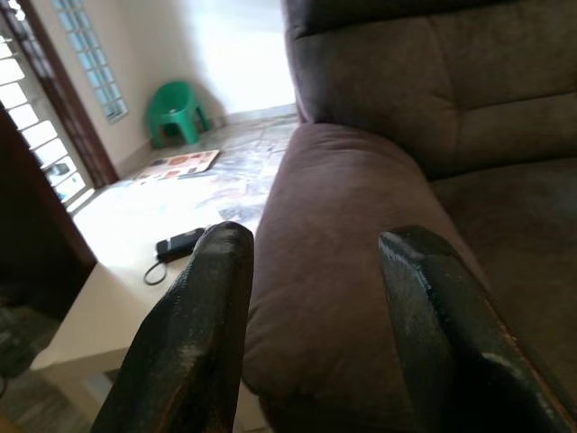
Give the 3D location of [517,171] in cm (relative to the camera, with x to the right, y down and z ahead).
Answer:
(46.6, -8.9, 75.1)

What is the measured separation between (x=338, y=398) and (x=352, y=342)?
1.87 inches

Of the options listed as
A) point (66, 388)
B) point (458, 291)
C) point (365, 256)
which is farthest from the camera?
point (66, 388)

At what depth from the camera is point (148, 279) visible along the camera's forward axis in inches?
31.56

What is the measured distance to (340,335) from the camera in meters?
0.295

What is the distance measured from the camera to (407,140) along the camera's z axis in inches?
29.84

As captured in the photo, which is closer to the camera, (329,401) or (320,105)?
(329,401)

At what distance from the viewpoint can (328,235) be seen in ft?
1.283

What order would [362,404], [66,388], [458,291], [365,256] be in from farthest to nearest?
[66,388]
[365,256]
[362,404]
[458,291]

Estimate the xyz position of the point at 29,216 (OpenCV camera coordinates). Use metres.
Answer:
(-0.626, 0.003, 0.875)

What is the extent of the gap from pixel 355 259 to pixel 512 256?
10.83 inches

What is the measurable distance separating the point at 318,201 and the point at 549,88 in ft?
1.990

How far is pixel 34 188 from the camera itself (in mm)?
806

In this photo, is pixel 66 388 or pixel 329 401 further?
pixel 66 388

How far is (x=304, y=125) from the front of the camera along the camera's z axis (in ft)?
2.705

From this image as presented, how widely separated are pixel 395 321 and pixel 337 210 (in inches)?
13.80

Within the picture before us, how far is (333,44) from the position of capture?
740mm

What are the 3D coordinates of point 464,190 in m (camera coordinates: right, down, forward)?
(0.348, -0.048, 0.731)

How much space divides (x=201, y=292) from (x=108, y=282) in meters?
0.875

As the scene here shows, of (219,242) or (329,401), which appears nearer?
(219,242)

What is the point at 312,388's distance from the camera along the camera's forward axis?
296 mm

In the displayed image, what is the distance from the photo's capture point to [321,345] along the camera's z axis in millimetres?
295

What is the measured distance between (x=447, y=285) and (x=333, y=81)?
742 millimetres
